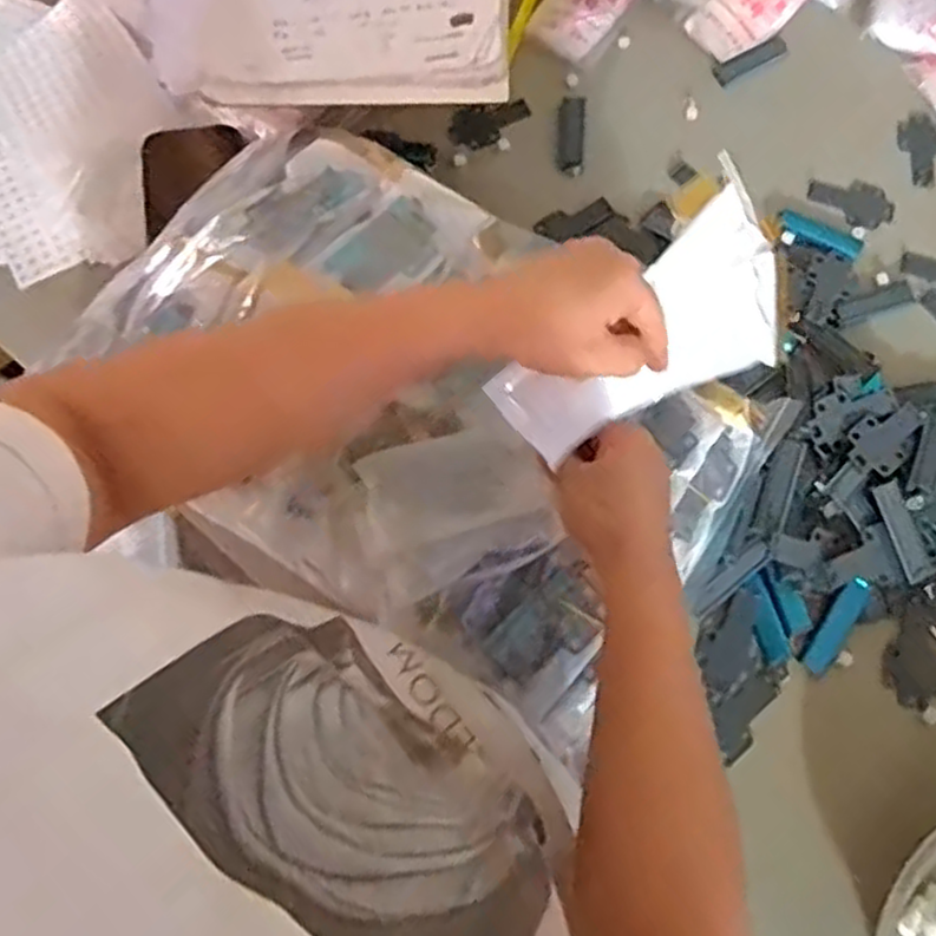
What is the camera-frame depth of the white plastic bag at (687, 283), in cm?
50.1
